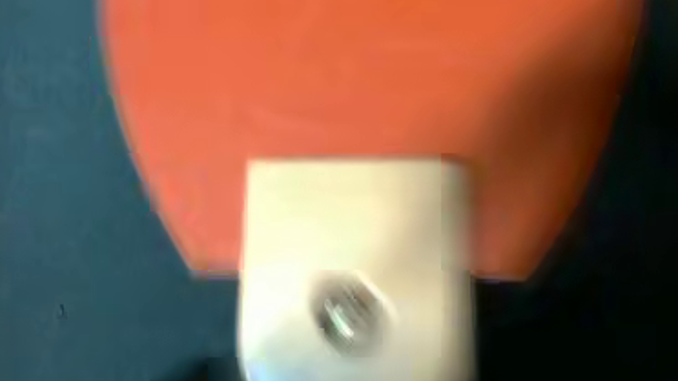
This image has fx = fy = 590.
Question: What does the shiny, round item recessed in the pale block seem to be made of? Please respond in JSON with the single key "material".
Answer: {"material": "metal"}

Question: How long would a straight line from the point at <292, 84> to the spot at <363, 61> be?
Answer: Approximately 1.1 cm

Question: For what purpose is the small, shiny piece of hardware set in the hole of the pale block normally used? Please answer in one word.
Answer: Fastening

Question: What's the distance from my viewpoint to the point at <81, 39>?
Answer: Approximately 12.3 cm

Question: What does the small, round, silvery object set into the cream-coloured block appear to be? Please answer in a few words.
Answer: A screw or bolt

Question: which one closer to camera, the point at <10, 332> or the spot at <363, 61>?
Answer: The spot at <363, 61>

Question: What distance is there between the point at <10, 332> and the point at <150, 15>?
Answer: Approximately 8.5 cm

